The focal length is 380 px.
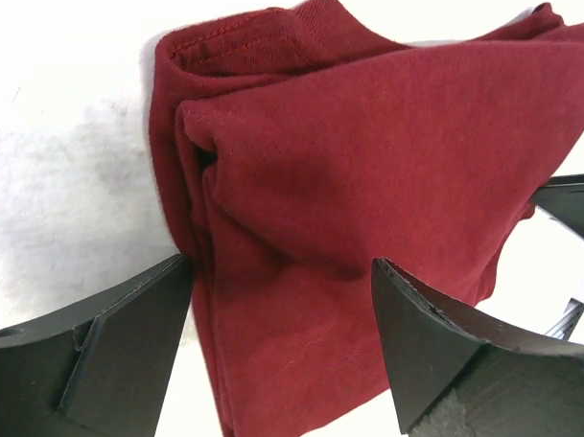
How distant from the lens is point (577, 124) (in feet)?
0.731

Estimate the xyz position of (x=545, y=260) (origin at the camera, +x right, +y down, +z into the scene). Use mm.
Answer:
(292, 48, 429)

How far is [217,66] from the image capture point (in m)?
0.123

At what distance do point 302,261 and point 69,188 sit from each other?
89 mm

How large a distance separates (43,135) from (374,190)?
0.384 ft

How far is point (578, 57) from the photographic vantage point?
197mm

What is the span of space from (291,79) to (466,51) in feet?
0.274

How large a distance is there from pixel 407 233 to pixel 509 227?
105 mm

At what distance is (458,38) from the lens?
0.620ft

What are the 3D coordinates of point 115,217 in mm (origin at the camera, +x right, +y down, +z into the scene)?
(-60, 0, 128)

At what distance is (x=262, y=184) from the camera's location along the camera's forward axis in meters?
0.127

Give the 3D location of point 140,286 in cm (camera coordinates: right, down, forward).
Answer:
(-4.3, 1.9, 10.6)

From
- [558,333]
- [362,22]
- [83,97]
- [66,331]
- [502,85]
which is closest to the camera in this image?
[66,331]

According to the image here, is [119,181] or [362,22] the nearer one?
[119,181]

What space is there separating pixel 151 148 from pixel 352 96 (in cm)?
7.2

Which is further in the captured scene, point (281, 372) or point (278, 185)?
point (281, 372)

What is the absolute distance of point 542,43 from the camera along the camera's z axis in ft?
0.600

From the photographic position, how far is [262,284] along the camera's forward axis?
0.511 feet

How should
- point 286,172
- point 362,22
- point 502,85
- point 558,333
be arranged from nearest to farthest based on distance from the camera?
1. point 286,172
2. point 362,22
3. point 502,85
4. point 558,333

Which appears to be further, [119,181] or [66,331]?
[119,181]

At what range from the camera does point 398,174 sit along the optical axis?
163 mm

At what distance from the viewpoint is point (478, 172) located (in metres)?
0.196

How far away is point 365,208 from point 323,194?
0.96 inches
